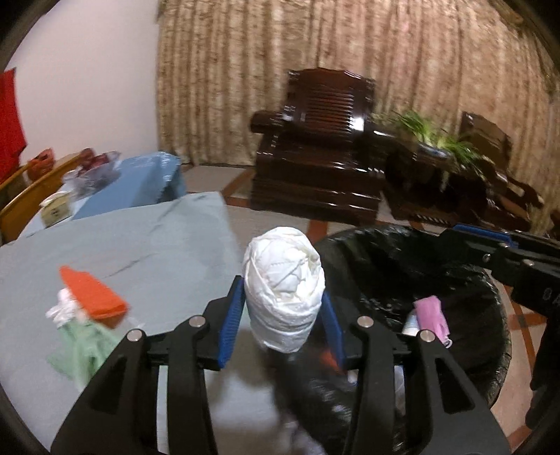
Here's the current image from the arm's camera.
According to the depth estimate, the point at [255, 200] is 4.5 ft from the camera.
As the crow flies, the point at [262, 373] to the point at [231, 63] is 7.5 ft.
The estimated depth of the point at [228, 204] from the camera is 4.8 ft.
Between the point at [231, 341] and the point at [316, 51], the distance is 6.6 ft.
